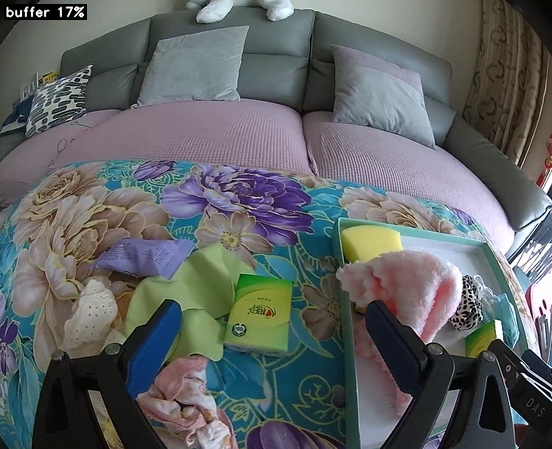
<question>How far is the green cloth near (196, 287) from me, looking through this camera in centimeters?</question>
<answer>17.9</answer>
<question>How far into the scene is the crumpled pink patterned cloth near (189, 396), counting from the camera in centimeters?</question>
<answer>10.1</answer>
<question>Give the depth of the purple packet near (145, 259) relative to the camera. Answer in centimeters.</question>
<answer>16.6</answer>
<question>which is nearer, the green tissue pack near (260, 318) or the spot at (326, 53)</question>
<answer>green tissue pack near (260, 318)</answer>
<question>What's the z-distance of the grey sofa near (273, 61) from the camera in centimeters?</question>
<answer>72.9</answer>
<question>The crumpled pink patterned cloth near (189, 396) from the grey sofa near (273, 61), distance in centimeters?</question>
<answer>99.2</answer>
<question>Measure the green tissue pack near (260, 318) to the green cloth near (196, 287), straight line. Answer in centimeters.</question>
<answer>6.3</answer>
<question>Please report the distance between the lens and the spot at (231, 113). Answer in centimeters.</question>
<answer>55.1</answer>
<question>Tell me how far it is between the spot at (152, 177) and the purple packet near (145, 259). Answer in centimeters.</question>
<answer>19.1</answer>
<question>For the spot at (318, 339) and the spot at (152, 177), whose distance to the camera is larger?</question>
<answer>spot at (152, 177)</answer>
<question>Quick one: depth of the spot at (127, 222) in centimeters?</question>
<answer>23.6</answer>
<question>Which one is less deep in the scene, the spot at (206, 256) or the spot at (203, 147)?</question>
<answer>spot at (206, 256)</answer>
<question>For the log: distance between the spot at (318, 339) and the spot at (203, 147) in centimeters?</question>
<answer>38.2</answer>
